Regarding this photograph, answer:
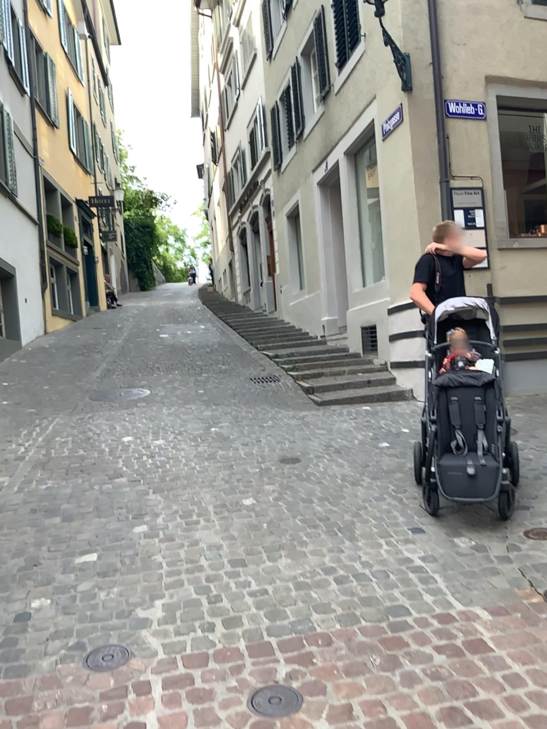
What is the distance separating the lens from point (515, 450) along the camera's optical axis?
4.62m

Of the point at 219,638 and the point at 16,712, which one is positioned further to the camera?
the point at 219,638

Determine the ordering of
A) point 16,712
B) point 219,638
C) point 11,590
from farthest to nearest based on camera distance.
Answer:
1. point 11,590
2. point 219,638
3. point 16,712

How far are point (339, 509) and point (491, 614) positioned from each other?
128 centimetres

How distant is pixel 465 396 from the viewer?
3.82 m

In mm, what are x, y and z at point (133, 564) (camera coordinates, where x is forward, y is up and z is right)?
(3197, -1001, -702)

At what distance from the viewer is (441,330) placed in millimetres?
4276

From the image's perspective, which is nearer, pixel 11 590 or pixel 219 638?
pixel 219 638

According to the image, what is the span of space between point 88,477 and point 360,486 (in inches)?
77.6

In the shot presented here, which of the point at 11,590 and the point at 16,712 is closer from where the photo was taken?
the point at 16,712

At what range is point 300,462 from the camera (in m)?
4.77

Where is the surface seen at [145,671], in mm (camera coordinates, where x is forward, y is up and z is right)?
(2322, -1118, -466)

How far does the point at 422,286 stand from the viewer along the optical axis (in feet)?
15.8

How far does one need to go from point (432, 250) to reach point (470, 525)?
2.14 meters

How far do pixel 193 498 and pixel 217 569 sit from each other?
3.39 ft

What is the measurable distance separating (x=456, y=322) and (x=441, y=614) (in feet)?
7.04

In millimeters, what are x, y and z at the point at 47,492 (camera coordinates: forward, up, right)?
(4378, -879, -1559)

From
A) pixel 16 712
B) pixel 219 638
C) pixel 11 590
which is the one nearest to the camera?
pixel 16 712

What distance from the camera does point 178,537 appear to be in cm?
351

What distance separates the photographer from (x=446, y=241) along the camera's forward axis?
4852 millimetres

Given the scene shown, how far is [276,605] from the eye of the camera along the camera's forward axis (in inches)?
109

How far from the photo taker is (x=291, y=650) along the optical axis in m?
2.43

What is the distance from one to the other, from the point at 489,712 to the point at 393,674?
1.11ft
